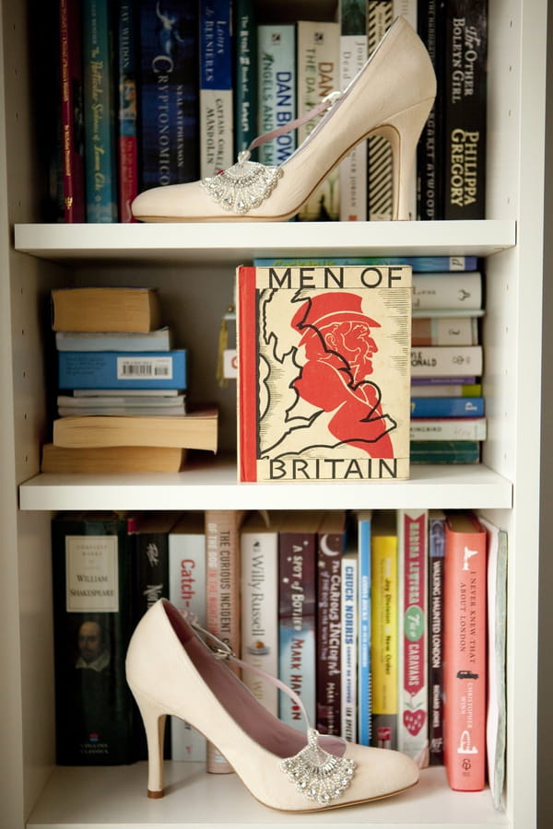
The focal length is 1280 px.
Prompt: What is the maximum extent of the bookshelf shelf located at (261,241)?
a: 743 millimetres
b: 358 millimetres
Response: b

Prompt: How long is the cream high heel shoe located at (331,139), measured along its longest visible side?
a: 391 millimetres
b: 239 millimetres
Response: b

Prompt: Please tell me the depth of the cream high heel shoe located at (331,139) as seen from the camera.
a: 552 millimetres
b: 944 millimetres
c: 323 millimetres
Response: b

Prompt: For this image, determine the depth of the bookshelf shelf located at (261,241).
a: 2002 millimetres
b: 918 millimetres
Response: b

